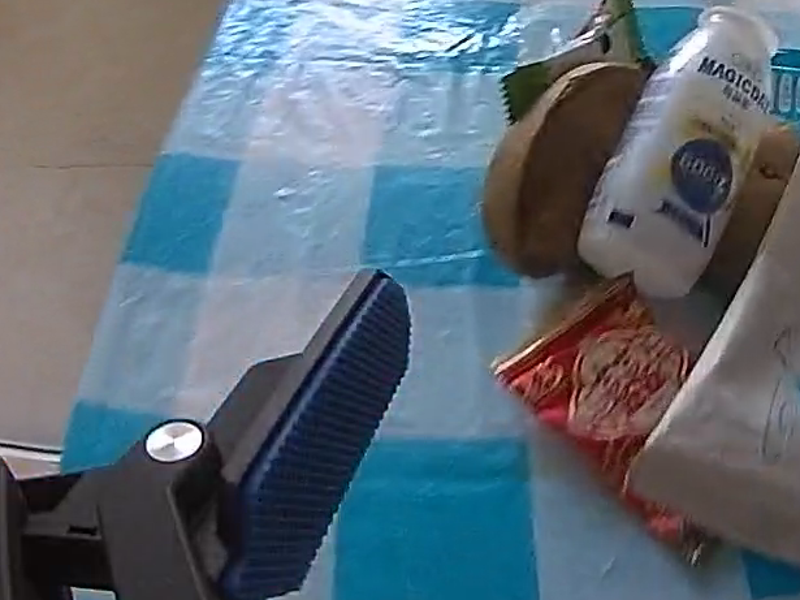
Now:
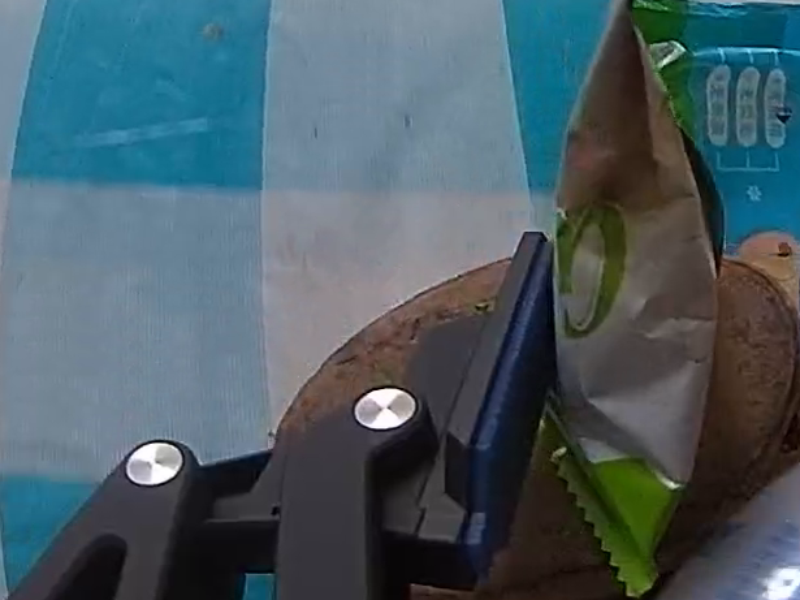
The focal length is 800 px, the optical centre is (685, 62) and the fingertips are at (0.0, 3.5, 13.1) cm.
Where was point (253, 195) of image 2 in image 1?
[516, 289]
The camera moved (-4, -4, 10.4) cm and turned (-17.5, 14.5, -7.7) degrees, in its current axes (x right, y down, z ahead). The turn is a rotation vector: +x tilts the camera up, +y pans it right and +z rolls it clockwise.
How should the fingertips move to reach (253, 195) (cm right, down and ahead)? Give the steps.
Match in image 1: (516, 289)
Lens distortion: large, but it mostly cancels out here
Without the rotation = (516, 289) rotated by (17.5, -14.5, 7.7) degrees = (282, 7)
Shift in y = 7 - 195 = -188 px
Pixels from centre = 7 - 62 = -55 px
Depth = (focal length · move down - pixels from centre · move ahead) / shift = (800 · (-4) - (-55) · 10.4) / (-188) = (-3200 - (-572)) / (-188) = -2628 / (-188) = 14.0 cm
Right of the camera ≈ -8.5 cm
Down from the camera ≈ 2.6 cm
Offset = (right, down, depth) - fingertips = (-8.5, 2.6, 14.0) - (0.0, 3.5, 13.1) = (-8.5, -0.9, 0.9) cm
Between the fingers? no
